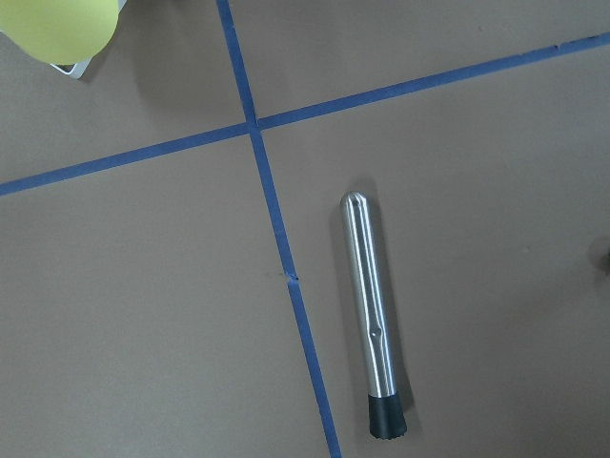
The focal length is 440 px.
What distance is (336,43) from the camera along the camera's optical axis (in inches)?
14.71

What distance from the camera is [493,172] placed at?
38.2 cm

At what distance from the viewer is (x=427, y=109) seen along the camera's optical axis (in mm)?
378

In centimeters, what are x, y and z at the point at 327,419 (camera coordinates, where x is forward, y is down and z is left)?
(39.9, 16.9, -2.0)

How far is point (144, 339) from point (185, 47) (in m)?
0.255

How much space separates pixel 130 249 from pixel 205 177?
91 millimetres

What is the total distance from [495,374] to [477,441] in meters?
0.064

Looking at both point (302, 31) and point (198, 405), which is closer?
point (302, 31)

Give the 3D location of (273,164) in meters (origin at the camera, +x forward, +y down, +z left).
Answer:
(0.382, -0.058, 0.028)

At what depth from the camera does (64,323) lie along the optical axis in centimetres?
39.2

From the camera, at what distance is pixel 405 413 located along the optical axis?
0.399 meters

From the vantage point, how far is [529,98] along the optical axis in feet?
1.238

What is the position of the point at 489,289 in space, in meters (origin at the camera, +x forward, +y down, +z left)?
(0.390, 0.051, -0.162)

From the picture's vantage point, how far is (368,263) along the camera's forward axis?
14.85 inches

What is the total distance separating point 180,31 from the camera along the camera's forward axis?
0.372m

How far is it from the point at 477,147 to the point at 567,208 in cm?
9.5

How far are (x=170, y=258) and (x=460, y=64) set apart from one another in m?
0.299

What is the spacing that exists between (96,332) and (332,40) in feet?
1.068

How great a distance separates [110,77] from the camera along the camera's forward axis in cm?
37.5
